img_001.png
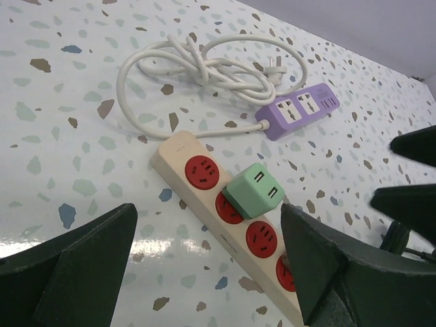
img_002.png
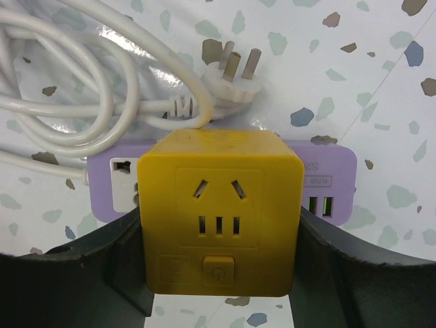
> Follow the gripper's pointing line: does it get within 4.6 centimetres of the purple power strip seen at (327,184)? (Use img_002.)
No.
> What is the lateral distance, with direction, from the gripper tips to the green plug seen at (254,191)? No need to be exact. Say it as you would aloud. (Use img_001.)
Four centimetres to the right.
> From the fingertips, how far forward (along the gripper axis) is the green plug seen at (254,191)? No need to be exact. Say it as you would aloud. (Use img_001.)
Five centimetres.
